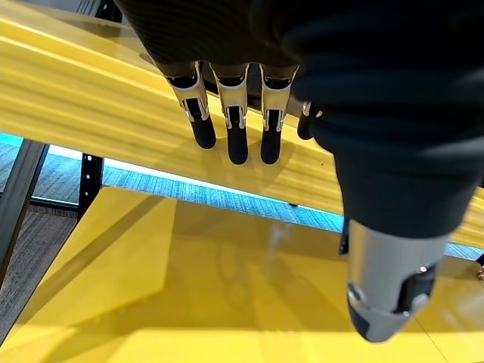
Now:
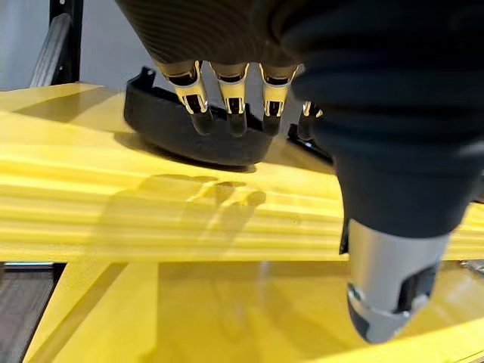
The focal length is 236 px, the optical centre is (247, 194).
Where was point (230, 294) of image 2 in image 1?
[238, 258]
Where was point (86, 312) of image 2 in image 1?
[103, 248]
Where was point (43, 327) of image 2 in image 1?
[61, 256]
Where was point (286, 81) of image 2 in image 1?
on the gripper
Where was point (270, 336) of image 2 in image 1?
[271, 304]
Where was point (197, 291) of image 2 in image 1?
[207, 250]
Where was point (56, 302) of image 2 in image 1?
[77, 234]
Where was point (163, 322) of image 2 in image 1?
[172, 270]
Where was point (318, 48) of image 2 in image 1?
on the gripper
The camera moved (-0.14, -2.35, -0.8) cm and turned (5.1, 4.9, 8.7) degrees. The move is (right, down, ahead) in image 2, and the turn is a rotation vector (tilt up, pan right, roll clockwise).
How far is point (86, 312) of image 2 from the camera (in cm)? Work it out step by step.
Same point in image 1: (103, 248)
Lens distortion: small
Without the rotation = (103, 248) rotated by (-5.1, -4.9, -8.7) degrees = (81, 299)
Disparity in y = 299 - 312 = -13 px
Pixels from centre = 299 - 194 = 105 px
Depth = (focal length * move down - pixels from centre * move ahead) / disparity = (236 * (-2.35) - 105 * (-0.8)) / (-13) = (-554.6 - (-84)) / (-13) = -470.6 / (-13) = 36.2 cm
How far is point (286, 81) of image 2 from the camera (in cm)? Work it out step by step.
Same point in image 1: it moves with the camera, so can't triangulate
Depth ~ 14.8 cm
